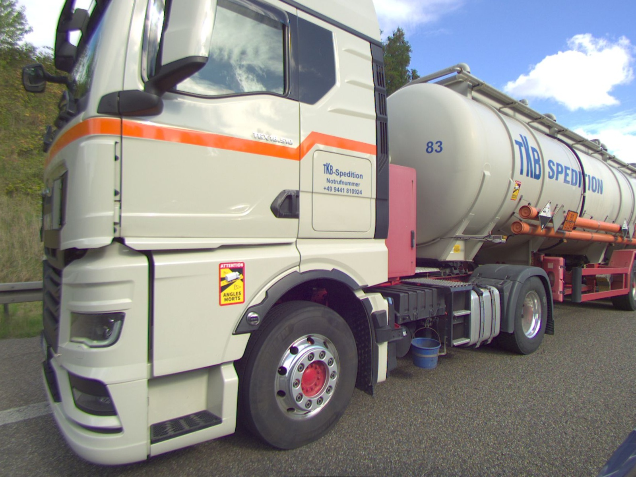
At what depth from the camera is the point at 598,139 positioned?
8.33 meters

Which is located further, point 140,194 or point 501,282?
point 501,282

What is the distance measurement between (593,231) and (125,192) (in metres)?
7.34

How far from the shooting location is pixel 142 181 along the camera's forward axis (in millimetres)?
2153

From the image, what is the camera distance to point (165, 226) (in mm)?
2232

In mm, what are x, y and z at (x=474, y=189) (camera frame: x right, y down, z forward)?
(1854, -554, 4618)

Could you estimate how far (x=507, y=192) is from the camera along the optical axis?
16.6 feet

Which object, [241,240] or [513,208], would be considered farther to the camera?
[513,208]

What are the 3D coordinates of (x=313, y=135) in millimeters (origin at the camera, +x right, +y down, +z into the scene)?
(-32, -705, 2802)

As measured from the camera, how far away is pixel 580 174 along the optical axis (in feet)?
21.1

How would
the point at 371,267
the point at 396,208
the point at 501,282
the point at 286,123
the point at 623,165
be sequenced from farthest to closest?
the point at 623,165
the point at 501,282
the point at 396,208
the point at 371,267
the point at 286,123

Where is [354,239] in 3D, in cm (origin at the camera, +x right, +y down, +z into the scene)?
(29, 1, 312)

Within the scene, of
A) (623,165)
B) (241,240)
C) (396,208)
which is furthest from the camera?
(623,165)

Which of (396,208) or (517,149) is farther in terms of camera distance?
(517,149)

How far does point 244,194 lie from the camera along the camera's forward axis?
8.21 feet

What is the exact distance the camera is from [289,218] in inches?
106

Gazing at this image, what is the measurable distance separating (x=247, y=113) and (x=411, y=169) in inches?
80.2

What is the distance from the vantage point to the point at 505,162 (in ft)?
15.9

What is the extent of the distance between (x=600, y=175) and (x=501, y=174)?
3.59 m

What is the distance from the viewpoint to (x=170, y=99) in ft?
7.19

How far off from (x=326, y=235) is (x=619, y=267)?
693 centimetres

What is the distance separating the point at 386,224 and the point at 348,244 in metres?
0.42

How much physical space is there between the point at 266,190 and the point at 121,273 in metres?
0.97
